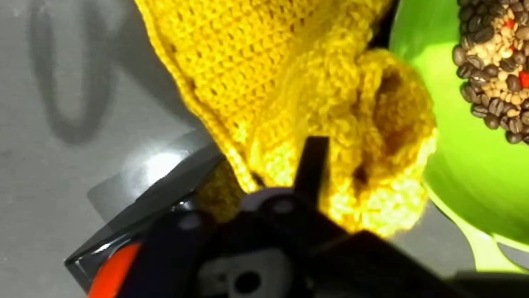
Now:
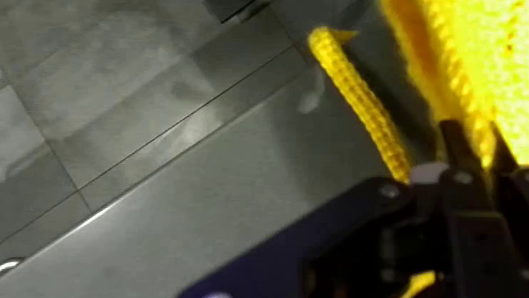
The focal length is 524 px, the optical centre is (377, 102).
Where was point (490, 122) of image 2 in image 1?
moved
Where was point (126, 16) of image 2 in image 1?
out of view
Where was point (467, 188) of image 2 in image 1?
on the gripper
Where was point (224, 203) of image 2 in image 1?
out of view
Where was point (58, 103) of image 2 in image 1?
out of view
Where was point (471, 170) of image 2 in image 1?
on the gripper
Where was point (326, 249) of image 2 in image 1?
on the gripper
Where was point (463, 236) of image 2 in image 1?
on the gripper
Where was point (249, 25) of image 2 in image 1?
out of view
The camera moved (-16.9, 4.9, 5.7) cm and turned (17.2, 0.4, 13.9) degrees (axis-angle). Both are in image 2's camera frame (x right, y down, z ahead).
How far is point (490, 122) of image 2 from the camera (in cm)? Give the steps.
In image 1: it moved, so can't triangulate
Depth by eye ≈ 15.4 cm
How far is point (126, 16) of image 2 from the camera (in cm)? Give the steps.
In image 1: out of view, so can't triangulate
Depth by eye ≈ 124.3 cm
